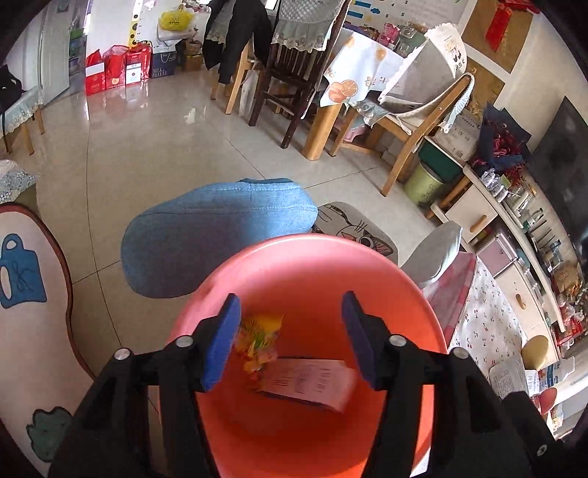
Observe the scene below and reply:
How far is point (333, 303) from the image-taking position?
0.701 feet

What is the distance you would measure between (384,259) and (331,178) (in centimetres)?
106.9

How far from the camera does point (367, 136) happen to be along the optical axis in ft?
5.191

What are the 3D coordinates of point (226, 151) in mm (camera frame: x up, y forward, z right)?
(470, 1096, -338)

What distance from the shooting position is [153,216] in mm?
188

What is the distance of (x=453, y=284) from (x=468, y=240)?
106.6 cm

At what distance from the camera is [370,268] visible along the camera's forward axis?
0.190 metres

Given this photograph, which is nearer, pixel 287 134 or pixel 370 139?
pixel 287 134

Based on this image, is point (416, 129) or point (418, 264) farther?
point (416, 129)

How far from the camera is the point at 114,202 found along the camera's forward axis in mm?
705

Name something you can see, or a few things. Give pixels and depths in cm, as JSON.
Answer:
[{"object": "pink bucket", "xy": [305, 246], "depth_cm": 17.7}, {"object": "yellow snack bag", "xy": [259, 336], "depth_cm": 18.9}, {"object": "blue denim knee", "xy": [217, 228], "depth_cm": 22.4}]

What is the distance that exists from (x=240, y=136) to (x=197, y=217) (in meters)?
1.182

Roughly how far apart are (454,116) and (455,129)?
24.2 cm

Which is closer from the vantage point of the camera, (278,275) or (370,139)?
(278,275)

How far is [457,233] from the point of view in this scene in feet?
1.094

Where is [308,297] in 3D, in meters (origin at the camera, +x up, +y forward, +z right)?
(-0.054, 0.209, 0.017)

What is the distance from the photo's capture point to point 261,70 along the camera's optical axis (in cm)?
108.6

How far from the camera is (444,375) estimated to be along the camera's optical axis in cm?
5.3
